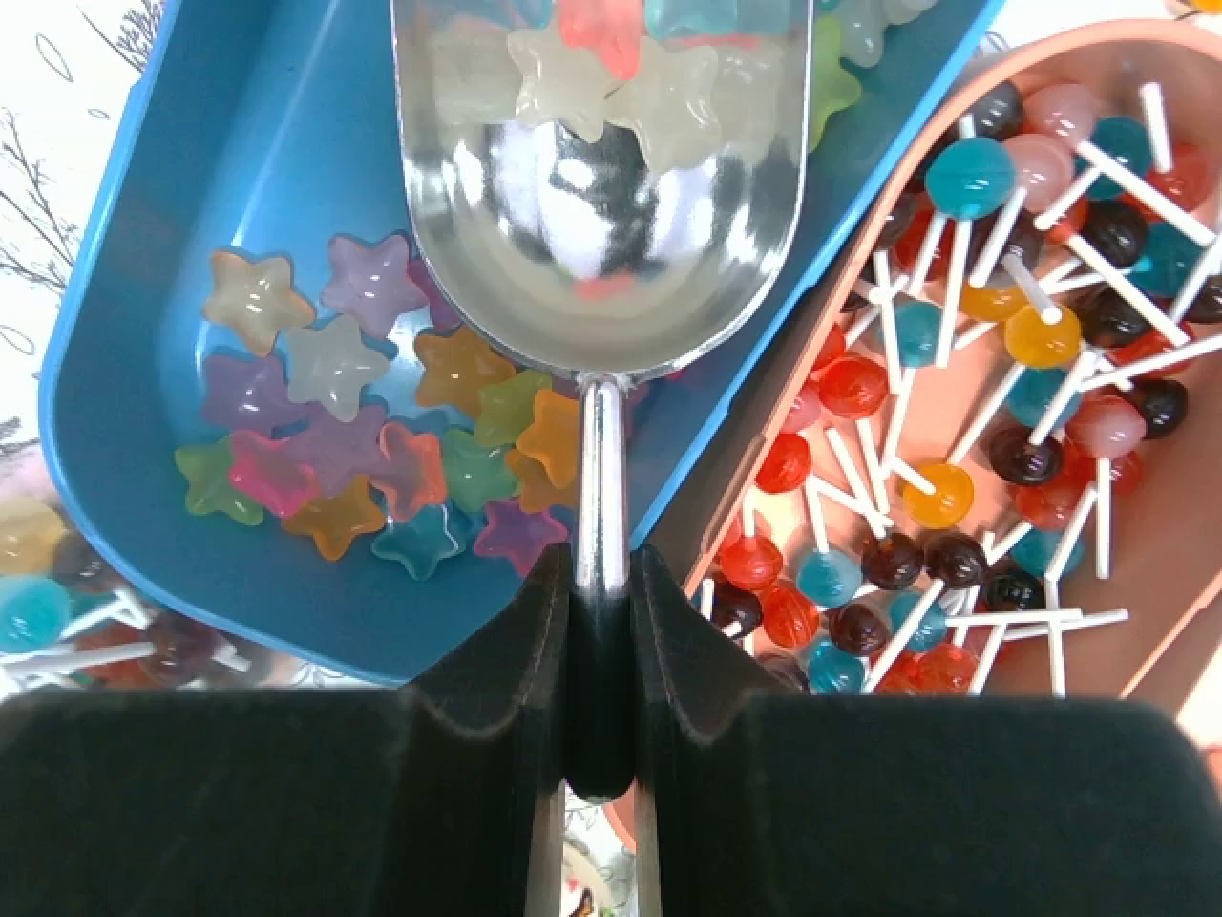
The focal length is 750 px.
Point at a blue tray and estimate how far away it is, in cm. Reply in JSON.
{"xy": [256, 144], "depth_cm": 14.6}
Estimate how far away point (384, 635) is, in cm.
16.5
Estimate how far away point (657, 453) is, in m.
0.145
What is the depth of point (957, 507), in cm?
17.1
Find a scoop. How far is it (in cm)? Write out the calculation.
Position in the image: (600, 268)
Opposite edges: (602, 136), (602, 795)
Span in pixels = 795 - 136 = 659 px
Physical span ~ 9.9 cm
Depth = focal length * physical span / span in pixels = 750 * 9.9 / 659 = 11.3 cm
